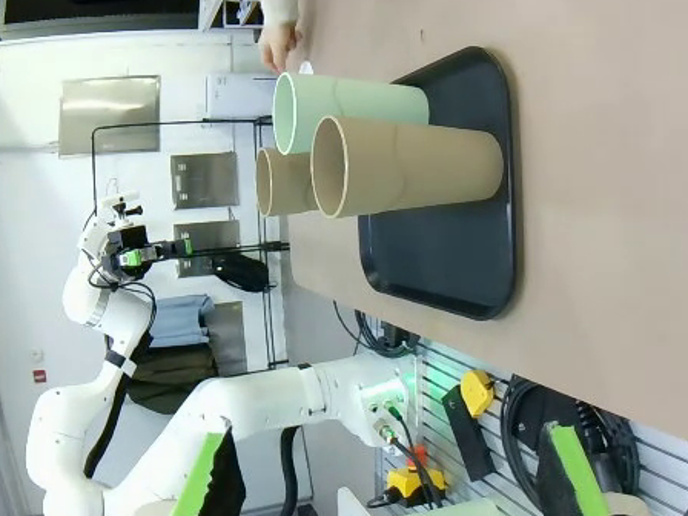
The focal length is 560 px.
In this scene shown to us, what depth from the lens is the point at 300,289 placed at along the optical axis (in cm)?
407.4

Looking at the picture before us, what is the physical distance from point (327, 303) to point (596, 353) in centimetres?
316.3

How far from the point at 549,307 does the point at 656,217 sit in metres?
0.14

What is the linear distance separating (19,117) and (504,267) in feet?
14.37

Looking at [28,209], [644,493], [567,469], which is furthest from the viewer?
[28,209]

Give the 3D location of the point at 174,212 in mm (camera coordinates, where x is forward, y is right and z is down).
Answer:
(4219, -1332, -362)

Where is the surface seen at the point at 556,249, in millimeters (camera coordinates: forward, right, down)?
(435, 175, -8)

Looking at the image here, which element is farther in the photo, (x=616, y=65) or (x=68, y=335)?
(x=68, y=335)

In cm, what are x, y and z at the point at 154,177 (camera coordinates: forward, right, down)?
(414.1, -148.0, -63.5)

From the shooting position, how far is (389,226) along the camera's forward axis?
72.0cm

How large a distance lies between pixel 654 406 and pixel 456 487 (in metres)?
0.61

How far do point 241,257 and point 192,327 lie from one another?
66.0 cm

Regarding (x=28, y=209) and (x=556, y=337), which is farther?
(x=28, y=209)

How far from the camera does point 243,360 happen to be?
4424 mm

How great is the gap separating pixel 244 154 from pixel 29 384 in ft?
8.56

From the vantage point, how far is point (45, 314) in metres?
4.01

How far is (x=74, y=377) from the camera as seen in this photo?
412.9 centimetres

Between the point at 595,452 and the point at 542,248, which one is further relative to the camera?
the point at 595,452

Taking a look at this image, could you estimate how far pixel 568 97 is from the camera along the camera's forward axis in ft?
1.33

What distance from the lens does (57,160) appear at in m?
3.91

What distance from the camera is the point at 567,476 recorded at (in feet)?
0.34

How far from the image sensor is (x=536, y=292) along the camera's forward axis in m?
0.46

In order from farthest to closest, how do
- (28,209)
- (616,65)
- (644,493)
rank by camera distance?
(28,209) → (644,493) → (616,65)
